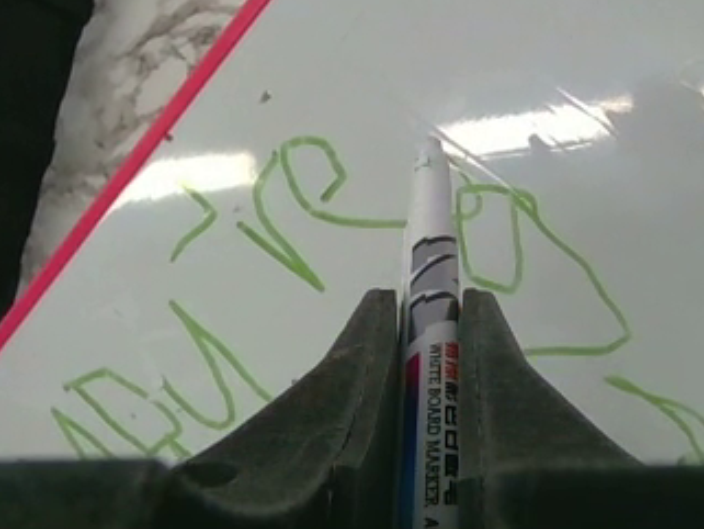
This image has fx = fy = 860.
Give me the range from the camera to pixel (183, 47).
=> ~605 millimeters
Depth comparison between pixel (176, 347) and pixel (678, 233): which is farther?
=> Pixel (176, 347)
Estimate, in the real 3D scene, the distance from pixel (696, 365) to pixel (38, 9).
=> ~572 millimeters
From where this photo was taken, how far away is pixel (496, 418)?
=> ~87 millimeters
